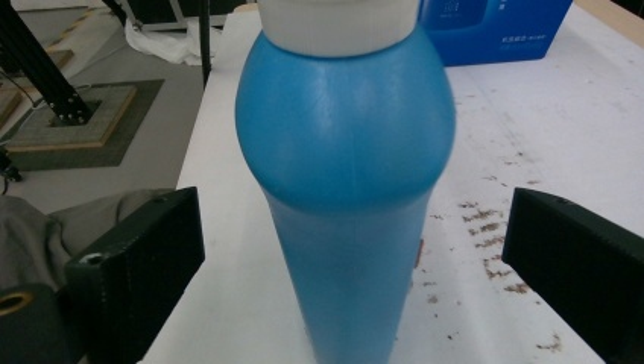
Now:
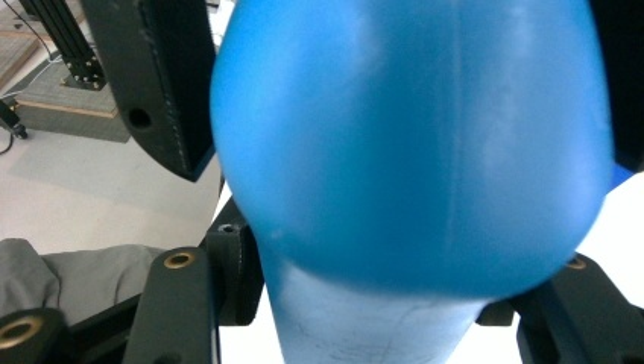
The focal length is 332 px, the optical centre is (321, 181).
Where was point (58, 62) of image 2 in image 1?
[42, 108]
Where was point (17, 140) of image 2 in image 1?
[11, 183]
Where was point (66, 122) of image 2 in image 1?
[57, 158]
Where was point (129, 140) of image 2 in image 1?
[122, 162]
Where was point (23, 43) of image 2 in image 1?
[5, 98]
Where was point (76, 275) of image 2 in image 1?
[76, 216]
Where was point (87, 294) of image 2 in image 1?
[89, 225]
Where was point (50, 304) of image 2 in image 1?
[54, 240]
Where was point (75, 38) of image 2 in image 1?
[56, 80]
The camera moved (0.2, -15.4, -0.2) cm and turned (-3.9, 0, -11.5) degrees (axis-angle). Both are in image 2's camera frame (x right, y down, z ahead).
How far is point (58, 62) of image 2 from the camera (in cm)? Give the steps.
Match in image 1: (42, 108)
Lens distortion: small
Corrected for the turn = (42, 108) rotated by (3.9, 0, 11.5) degrees = (58, 28)
Shift in y = 28 - 62 = -34 px
Pixels from centre = 28 - 181 = -153 px
Depth = (focal length * move down - pixels from centre * move ahead) / shift = (332 * (-15.4) - (-153) * (-0.2)) / (-34) = (-5112.8 - 30.6) / (-34) = -5143.4 / (-34) = 151.3 cm
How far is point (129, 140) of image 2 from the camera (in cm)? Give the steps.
Match in image 1: (122, 162)
Lens distortion: small
Corrected for the turn = (122, 162) rotated by (3.9, 0, 11.5) degrees = (130, 100)
Shift in y = 100 - 140 = -40 px
Pixels from centre = 100 - 181 = -81 px
Depth = (focal length * move down - pixels from centre * move ahead) / shift = (332 * (-15.4) - (-81) * (-0.2)) / (-40) = (-5112.8 - 16.2) / (-40) = -5129 / (-40) = 128.2 cm
